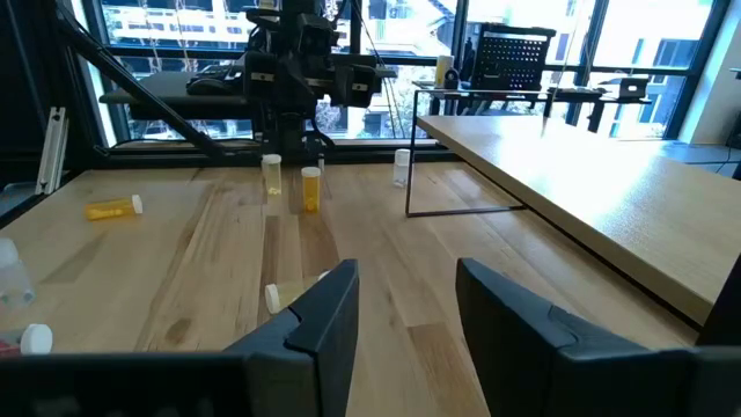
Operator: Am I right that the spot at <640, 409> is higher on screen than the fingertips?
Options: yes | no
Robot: no
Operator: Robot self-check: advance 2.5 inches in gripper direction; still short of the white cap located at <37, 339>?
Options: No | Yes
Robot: Yes
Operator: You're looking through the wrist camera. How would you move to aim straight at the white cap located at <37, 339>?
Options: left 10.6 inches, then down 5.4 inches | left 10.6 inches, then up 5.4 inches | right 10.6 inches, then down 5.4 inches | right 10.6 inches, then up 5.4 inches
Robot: left 10.6 inches, then down 5.4 inches
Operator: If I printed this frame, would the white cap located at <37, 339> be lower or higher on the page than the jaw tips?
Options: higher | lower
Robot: lower
